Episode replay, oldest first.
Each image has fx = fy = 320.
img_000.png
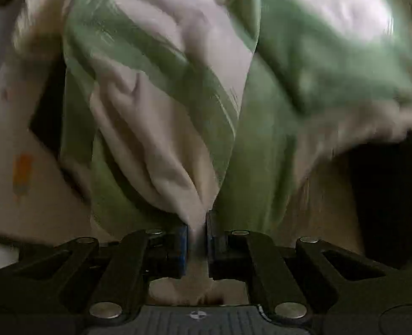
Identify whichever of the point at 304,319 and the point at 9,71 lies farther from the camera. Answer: The point at 9,71.
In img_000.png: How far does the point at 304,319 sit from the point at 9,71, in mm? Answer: 393 millimeters.
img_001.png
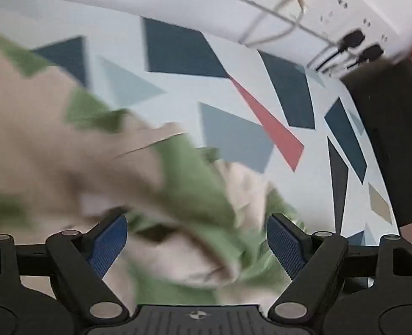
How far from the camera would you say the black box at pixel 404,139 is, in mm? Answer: 498 millimeters.
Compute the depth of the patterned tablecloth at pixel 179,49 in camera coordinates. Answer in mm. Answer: 314 millimeters.
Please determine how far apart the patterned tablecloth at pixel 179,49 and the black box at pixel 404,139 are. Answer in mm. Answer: 441 millimeters.
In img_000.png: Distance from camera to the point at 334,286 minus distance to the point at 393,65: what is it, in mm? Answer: -110 millimeters.
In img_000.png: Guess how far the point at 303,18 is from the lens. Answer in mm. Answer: 170 millimeters.
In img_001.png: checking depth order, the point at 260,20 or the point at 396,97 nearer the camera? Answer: The point at 260,20.
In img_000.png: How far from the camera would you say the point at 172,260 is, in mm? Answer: 98 millimeters.
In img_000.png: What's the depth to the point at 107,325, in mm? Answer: 57 millimeters.
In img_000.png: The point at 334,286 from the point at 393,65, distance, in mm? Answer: 175 millimeters.
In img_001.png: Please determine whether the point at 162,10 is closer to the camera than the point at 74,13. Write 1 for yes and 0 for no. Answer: 0
